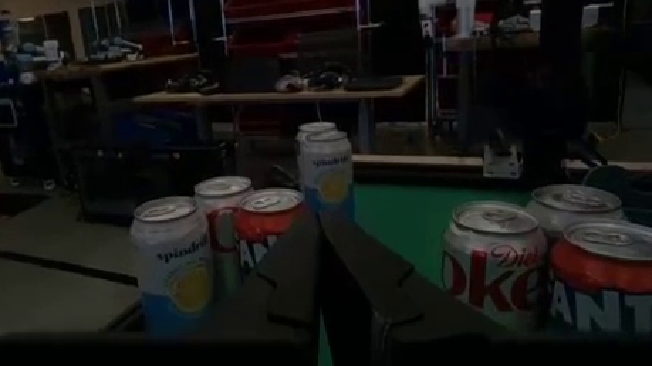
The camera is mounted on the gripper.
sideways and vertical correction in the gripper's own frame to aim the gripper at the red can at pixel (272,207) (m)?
0.010 metres left, then 0.113 metres down

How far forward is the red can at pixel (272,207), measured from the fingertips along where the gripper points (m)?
about 0.240 metres

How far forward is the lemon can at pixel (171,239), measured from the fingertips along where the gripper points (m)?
about 0.218 metres

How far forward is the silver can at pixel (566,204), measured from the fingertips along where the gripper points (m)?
about 0.189 metres

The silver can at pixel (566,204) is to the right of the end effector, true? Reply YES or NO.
YES

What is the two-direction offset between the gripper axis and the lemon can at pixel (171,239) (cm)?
8.8 centimetres left, then 13.0 centimetres down

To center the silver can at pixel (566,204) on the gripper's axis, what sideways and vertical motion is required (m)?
0.194 metres right, then 0.086 metres down

